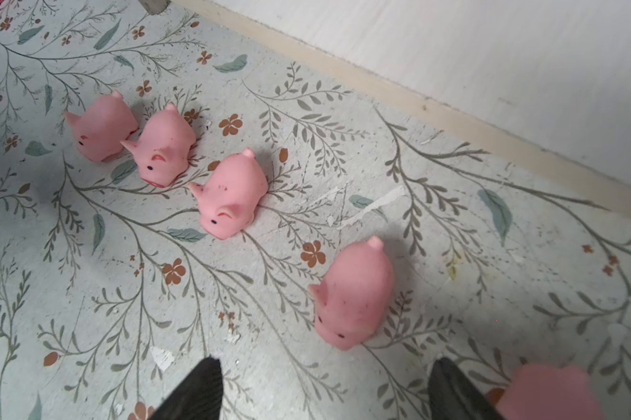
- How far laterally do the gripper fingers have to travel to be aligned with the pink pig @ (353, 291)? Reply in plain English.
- 13 millimetres right.
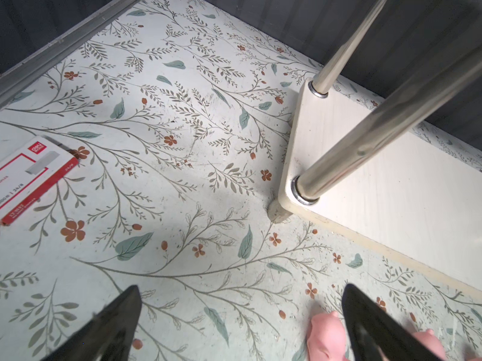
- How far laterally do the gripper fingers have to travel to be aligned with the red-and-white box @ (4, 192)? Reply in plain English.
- 192 millimetres left.
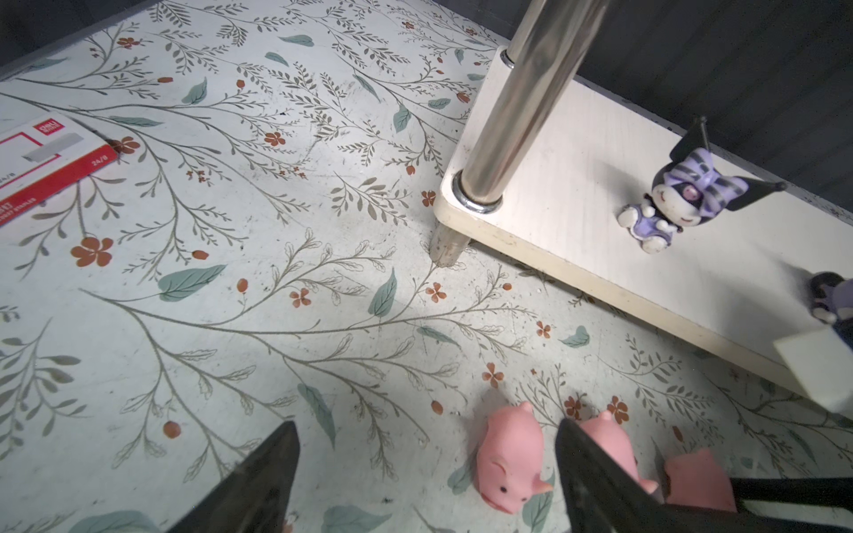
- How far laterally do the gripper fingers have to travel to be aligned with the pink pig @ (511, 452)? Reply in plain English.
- 44 millimetres right.
